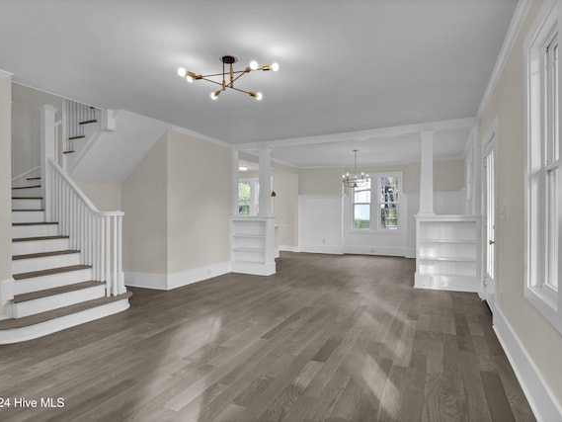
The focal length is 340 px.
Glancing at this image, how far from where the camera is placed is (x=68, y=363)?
2884 millimetres

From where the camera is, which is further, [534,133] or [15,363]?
[15,363]

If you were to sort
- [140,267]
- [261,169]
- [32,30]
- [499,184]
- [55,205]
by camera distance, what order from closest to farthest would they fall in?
1. [32,30]
2. [499,184]
3. [55,205]
4. [140,267]
5. [261,169]

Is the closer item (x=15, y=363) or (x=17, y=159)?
(x=15, y=363)

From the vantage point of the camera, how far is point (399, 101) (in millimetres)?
4457

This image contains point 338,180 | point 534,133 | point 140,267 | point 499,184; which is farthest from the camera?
point 338,180

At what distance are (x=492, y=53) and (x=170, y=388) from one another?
396 cm

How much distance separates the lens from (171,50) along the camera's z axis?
313 cm

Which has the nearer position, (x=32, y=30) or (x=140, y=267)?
(x=32, y=30)

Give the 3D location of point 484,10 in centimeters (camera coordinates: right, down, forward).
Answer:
(150, -148, 245)

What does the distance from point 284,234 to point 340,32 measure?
339 inches

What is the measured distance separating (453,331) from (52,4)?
457 cm

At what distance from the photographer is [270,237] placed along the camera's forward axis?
691 centimetres

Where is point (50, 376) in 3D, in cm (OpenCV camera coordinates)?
(-177, 127, 266)

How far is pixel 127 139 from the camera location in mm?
5352

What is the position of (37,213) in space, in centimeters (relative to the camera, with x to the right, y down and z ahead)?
(-349, 4, 493)

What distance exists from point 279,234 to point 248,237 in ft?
13.1

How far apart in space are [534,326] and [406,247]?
7.50 meters

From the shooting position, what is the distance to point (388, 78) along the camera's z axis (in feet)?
12.2

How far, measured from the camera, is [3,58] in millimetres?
3358

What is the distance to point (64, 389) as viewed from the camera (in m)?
2.45

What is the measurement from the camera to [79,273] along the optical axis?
4.44 metres

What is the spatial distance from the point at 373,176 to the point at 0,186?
8648mm
